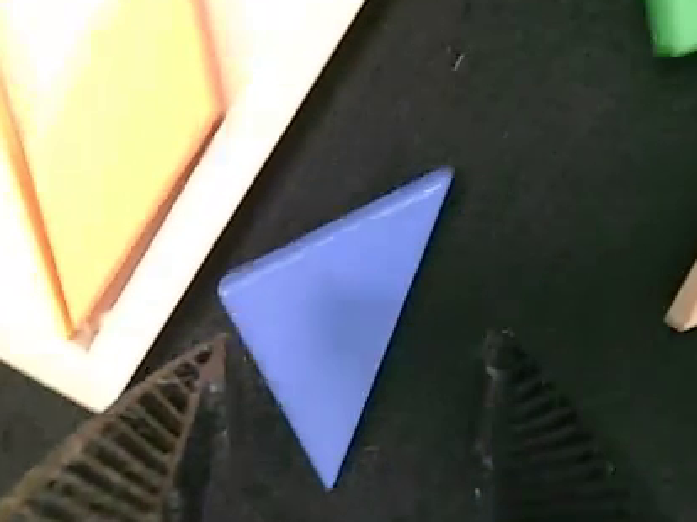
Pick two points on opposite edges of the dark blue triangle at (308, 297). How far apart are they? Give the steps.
Real size ~ 3.3 cm
Edge pixels: (236, 269), (393, 330)
Size in pixels = sqrt((393 - 236)**2 + (330 - 269)**2) = 168 px
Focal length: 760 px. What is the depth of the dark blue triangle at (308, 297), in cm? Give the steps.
Depth = focal length * real size / size in pixels = 760 * 3.3 / 168 = 14.9 cm
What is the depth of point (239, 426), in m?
0.162
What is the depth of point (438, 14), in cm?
13.9
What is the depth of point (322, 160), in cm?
14.6
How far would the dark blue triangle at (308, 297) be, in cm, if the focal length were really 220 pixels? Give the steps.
Depth = focal length * real size / size in pixels = 220 * 3.3 / 168 = 4.3 cm
